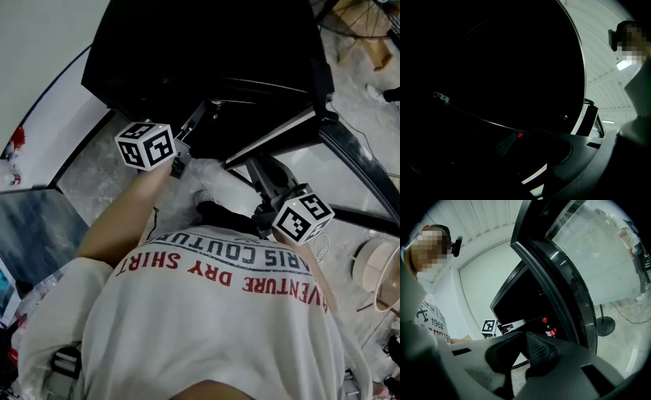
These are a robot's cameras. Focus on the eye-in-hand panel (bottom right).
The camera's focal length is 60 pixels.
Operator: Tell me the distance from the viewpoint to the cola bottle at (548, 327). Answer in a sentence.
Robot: The distance between the lens and the cola bottle at (548, 327) is 263 mm.
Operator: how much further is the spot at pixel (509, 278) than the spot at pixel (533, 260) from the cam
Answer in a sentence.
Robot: Along the depth axis, the spot at pixel (509, 278) lies beyond the spot at pixel (533, 260) by 115 mm.
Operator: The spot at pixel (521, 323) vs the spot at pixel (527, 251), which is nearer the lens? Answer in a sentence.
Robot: Of the spot at pixel (521, 323) and the spot at pixel (527, 251), the shallower in depth is the spot at pixel (527, 251).
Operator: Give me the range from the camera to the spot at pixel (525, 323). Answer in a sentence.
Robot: The camera sees the spot at pixel (525, 323) at a depth of 236 mm.
